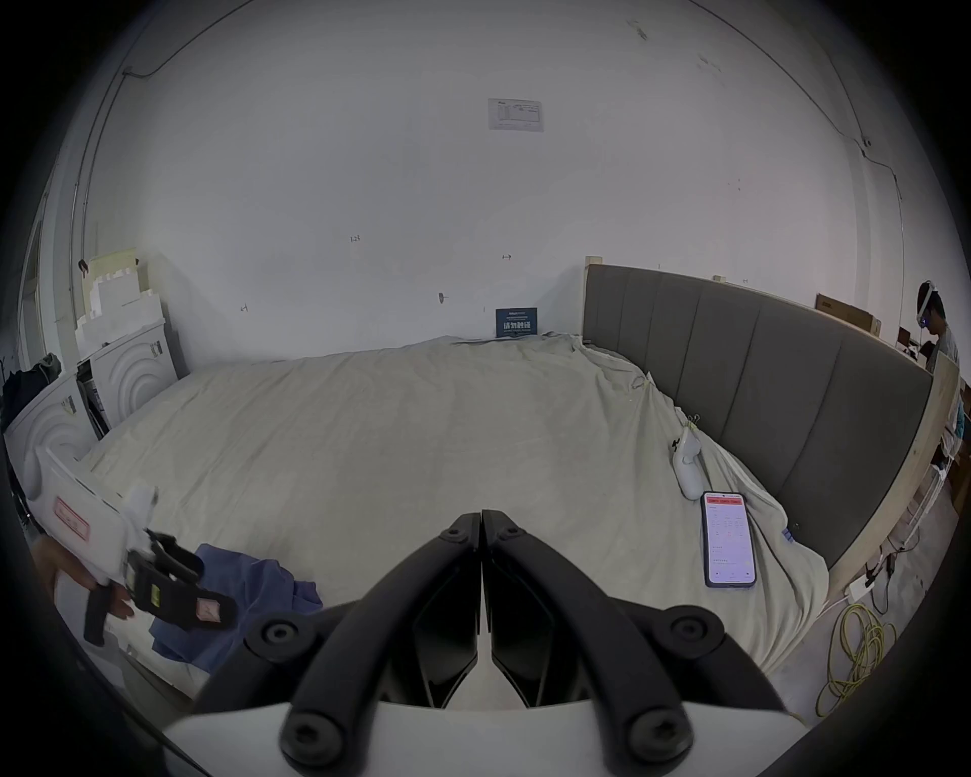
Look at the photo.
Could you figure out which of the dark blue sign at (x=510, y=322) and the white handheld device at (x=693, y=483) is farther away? the dark blue sign
